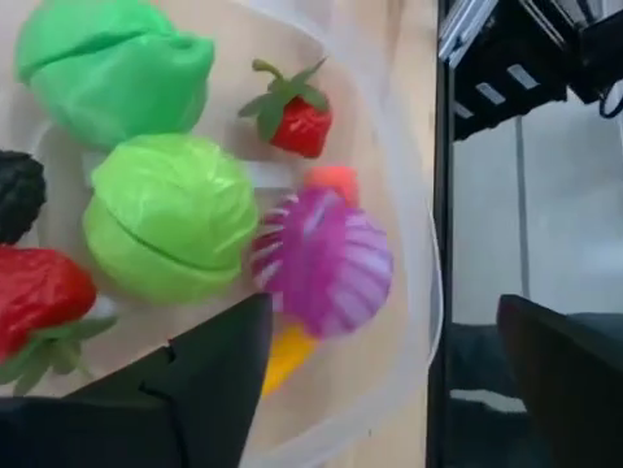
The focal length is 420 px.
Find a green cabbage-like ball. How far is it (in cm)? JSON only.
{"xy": [113, 70], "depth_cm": 11.1}
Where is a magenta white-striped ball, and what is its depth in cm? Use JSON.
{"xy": [323, 265], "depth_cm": 15.4}
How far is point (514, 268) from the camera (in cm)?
193.1
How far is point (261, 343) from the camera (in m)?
0.096
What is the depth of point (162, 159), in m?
0.119
